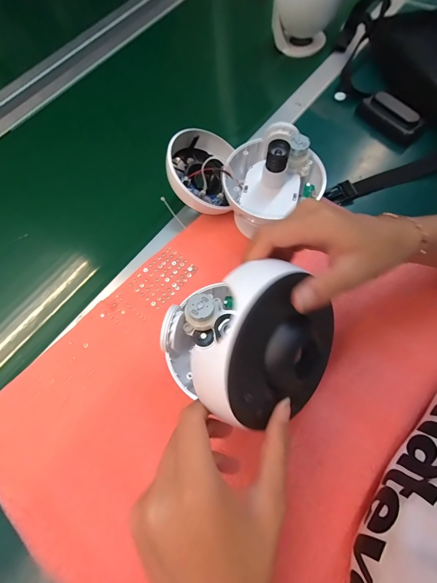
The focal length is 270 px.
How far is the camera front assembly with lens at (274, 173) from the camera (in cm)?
31.9
